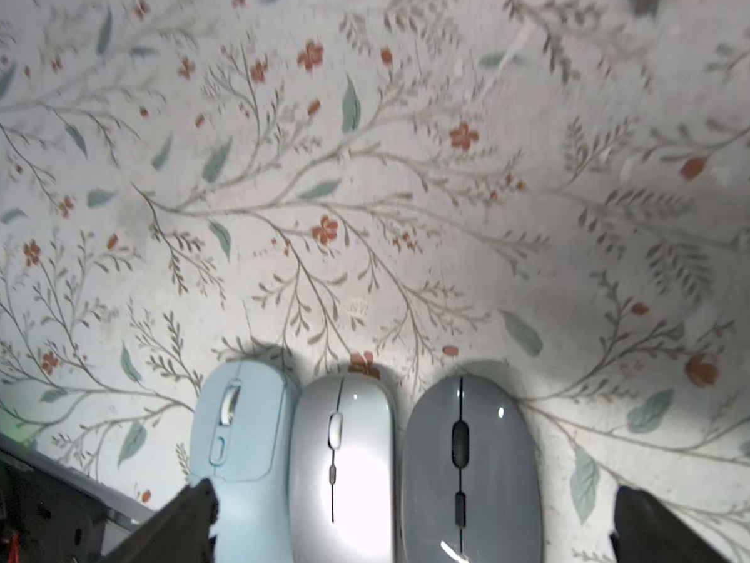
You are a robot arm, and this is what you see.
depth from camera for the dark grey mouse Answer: 0.176 m
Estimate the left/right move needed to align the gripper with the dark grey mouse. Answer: 0.021 m right
